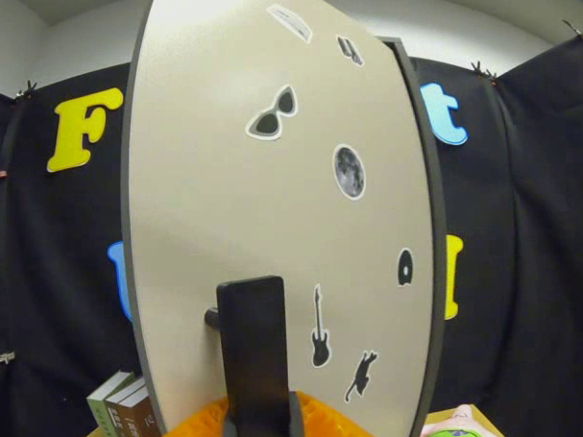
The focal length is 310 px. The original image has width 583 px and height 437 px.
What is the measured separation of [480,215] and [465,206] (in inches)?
2.61

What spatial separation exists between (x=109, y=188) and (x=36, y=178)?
0.986ft

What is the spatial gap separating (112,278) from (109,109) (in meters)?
0.575

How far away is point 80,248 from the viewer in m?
0.731

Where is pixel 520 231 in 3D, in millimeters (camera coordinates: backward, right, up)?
(-841, 755, -17)

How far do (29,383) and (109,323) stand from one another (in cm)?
44.5

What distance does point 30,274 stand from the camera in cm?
69.3

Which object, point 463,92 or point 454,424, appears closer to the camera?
point 454,424

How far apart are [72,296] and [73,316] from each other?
66 mm

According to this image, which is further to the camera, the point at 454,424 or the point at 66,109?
the point at 66,109

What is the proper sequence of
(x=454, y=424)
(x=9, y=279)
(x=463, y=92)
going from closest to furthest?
(x=454, y=424)
(x=9, y=279)
(x=463, y=92)

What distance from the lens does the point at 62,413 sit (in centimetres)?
61.4

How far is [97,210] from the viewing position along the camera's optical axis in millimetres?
750

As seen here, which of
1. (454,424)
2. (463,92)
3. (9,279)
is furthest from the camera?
(463,92)

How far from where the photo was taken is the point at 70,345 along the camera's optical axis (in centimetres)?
67.2

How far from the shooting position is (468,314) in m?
0.853

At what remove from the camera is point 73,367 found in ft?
2.187

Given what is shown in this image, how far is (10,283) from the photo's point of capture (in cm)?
65.8

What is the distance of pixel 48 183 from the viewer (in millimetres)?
746

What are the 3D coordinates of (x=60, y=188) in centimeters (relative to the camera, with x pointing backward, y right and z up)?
(-74.8, -66.9, 12.8)

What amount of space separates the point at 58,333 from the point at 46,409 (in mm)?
348

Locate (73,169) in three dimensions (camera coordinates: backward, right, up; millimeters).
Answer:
(-760, -630, 191)
